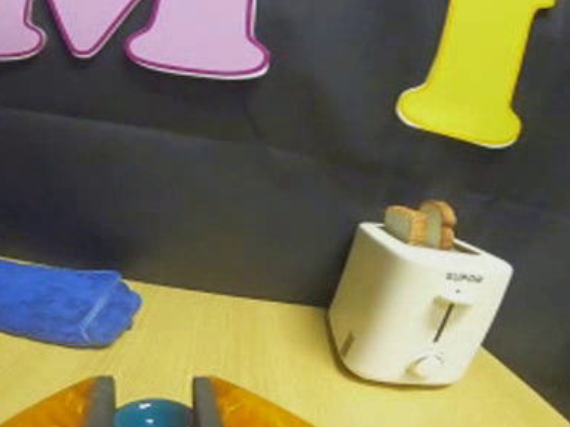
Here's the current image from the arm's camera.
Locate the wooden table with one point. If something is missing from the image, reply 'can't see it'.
(x=238, y=363)
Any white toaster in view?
yes
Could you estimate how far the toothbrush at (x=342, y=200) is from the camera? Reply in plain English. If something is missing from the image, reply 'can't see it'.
can't see it
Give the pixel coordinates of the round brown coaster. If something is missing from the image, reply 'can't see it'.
can't see it
